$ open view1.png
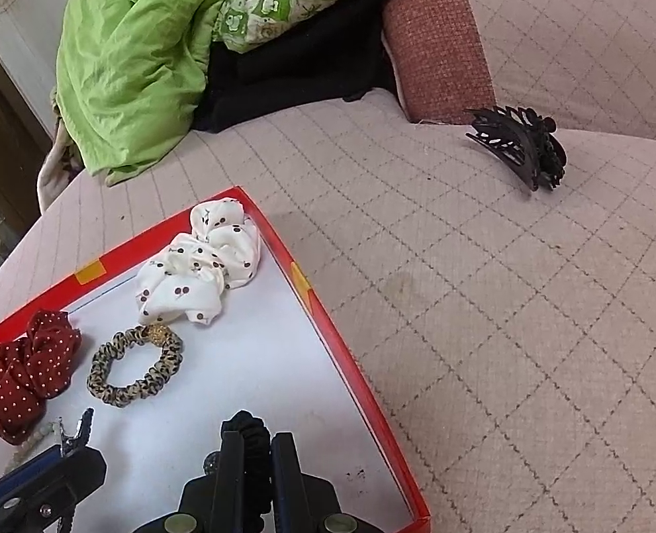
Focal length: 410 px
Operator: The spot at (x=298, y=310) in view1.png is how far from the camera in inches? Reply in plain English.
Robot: About 8.5 inches.
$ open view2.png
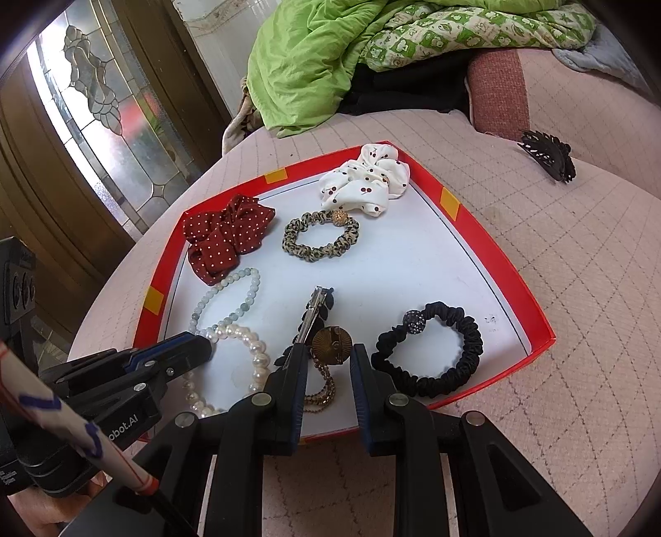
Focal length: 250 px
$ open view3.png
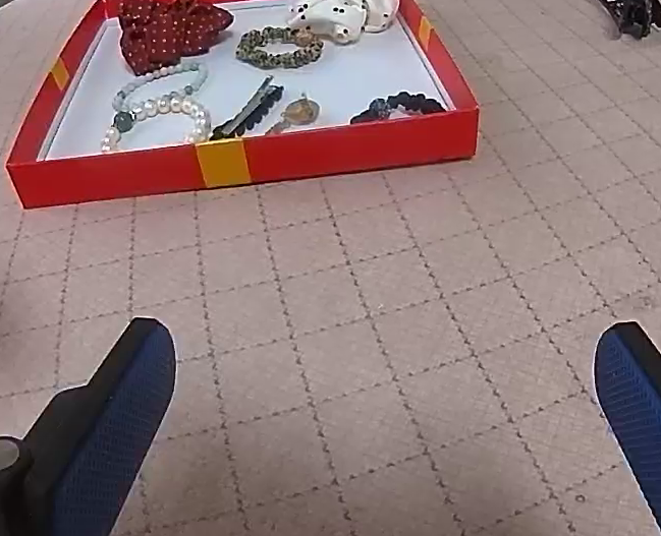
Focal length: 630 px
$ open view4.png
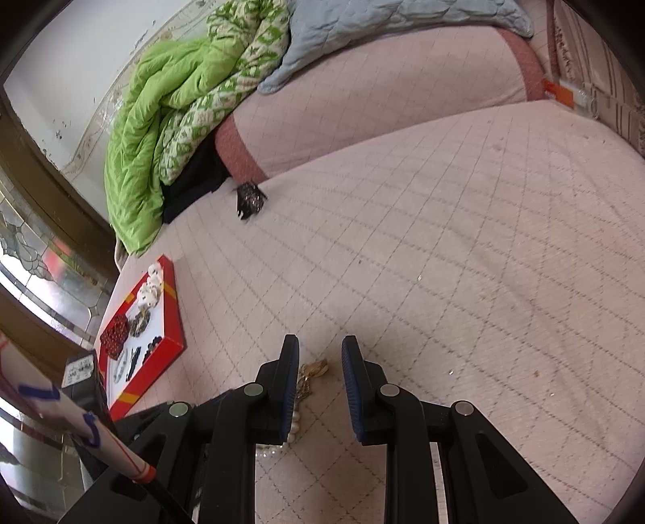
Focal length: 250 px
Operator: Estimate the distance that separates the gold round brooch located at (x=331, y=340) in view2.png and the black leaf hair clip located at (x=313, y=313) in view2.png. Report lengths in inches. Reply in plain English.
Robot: Approximately 1.2 inches.
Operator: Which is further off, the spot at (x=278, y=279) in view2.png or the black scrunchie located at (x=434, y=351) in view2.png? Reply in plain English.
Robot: The farther one is the spot at (x=278, y=279) in view2.png.
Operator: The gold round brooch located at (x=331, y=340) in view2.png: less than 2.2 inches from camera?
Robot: No
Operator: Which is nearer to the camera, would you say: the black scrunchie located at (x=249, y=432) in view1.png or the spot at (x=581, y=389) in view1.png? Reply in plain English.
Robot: The black scrunchie located at (x=249, y=432) in view1.png is in front.
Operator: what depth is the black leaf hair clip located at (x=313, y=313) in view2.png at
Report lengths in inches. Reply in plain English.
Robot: Maybe 6.0 inches.
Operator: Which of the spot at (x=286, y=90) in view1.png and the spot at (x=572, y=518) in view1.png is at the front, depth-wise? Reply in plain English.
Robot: The spot at (x=572, y=518) in view1.png is closest.
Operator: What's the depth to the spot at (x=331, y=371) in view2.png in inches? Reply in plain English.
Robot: I'd say 5.4 inches.
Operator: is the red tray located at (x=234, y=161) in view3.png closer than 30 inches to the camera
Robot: Yes
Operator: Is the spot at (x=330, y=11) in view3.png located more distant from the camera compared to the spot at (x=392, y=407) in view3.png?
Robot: Yes
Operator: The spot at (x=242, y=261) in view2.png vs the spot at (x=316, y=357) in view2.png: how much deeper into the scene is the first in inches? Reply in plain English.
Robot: My estimate is 3.5 inches.
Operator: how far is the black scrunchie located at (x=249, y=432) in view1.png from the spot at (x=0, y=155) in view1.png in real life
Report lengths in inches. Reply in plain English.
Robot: I'd say 39.4 inches.
